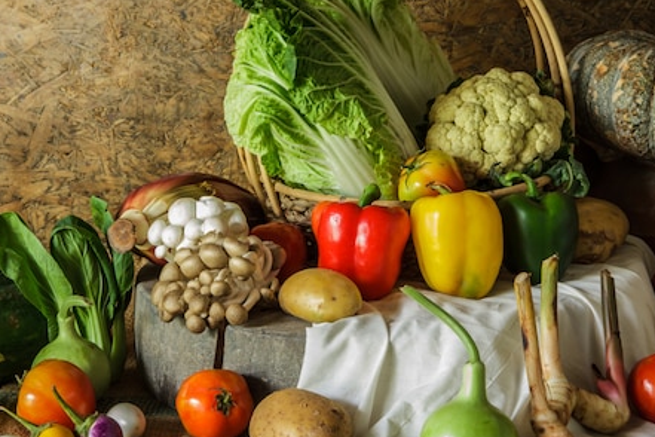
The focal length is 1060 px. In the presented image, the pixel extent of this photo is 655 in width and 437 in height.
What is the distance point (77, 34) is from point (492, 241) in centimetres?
180

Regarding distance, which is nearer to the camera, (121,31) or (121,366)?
(121,366)

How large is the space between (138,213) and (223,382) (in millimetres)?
610

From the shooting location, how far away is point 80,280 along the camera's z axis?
3.08 metres

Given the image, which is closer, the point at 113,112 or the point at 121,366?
the point at 121,366

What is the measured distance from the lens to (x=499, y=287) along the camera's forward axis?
3.00 meters

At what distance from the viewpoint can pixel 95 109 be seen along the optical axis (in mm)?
3921

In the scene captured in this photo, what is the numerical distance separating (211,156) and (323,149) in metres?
0.98

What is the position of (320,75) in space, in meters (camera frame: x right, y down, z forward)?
(-0.02, -0.41, 3.06)

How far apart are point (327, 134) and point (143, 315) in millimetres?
744

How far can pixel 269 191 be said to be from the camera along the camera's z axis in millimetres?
3301

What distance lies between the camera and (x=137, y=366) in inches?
123

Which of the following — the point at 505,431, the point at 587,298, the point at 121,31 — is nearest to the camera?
the point at 505,431

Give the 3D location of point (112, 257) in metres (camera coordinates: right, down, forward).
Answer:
(-0.66, 0.12, 3.26)

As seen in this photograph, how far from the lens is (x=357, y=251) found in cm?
288

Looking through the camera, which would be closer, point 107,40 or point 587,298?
point 587,298

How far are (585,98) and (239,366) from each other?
152 centimetres

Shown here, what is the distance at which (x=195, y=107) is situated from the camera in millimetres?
3965

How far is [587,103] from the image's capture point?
351 cm

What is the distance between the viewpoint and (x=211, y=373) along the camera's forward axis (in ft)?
8.81

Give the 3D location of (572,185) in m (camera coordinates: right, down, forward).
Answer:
(0.73, -0.10, 3.17)

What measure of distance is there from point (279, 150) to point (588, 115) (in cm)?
107

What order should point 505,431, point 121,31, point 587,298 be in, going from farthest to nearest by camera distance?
point 121,31 → point 587,298 → point 505,431
